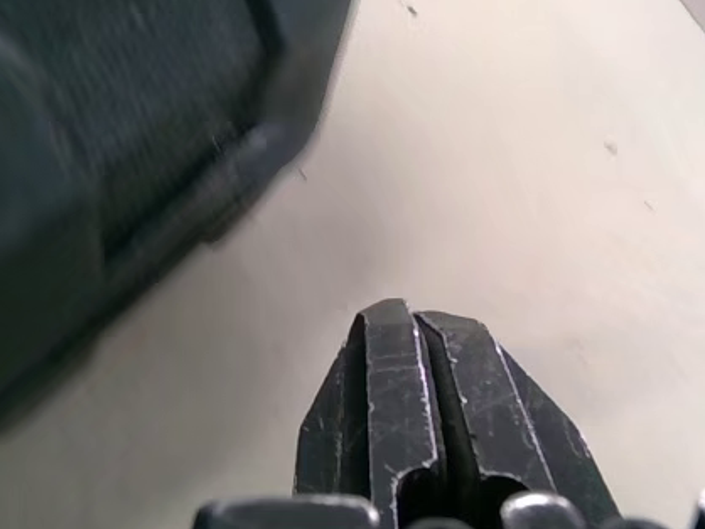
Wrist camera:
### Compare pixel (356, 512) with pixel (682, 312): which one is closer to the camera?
pixel (356, 512)

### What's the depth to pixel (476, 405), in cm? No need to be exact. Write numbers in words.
seven centimetres

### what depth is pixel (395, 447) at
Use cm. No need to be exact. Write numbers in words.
six centimetres

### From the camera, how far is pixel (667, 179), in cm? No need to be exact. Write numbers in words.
sixteen centimetres

